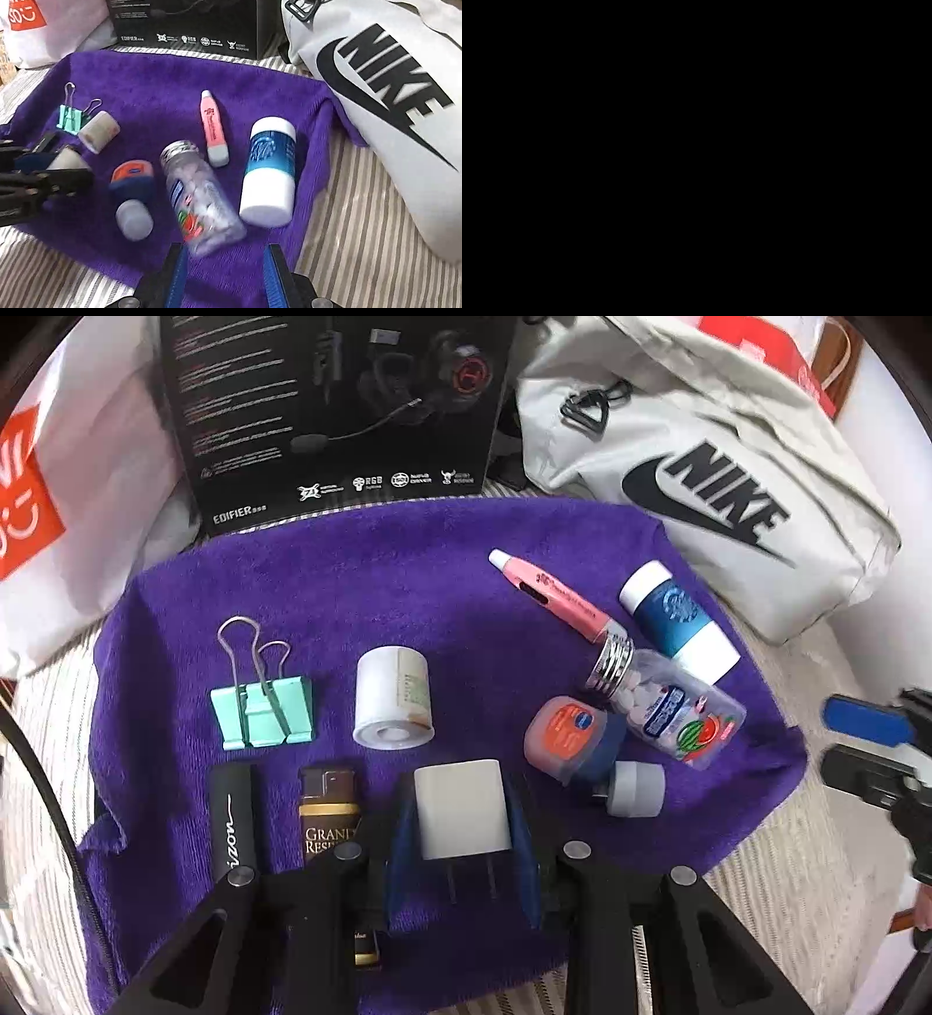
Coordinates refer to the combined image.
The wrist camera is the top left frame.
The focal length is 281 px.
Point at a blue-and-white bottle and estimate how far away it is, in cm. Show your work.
Position in the image: (267, 170)
Endpoints: (245, 169), (295, 175)
Apparent span = sqrt((295 - 245)^2 + (175 - 169)^2) = 50 px
True span: about 3.4 cm
Depth = focal length * true span / apparent span = 281 * 3.4 / 50 = 19.1 cm
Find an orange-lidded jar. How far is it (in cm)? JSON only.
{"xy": [131, 184], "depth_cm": 19.7}
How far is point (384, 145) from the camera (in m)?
0.181
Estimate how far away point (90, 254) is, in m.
0.194
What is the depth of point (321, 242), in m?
0.192
